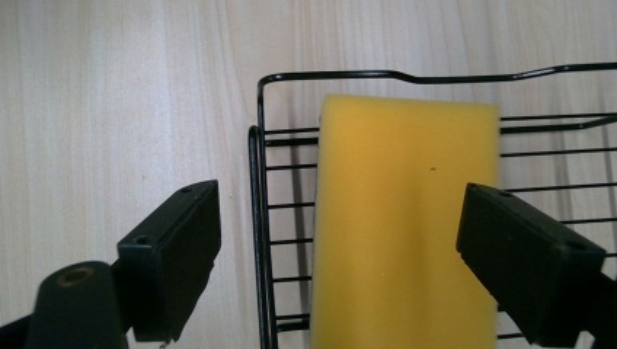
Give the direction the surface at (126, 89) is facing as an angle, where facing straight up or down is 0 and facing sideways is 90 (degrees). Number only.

0

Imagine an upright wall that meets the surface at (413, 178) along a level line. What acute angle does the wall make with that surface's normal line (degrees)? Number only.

0

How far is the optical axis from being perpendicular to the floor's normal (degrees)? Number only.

86

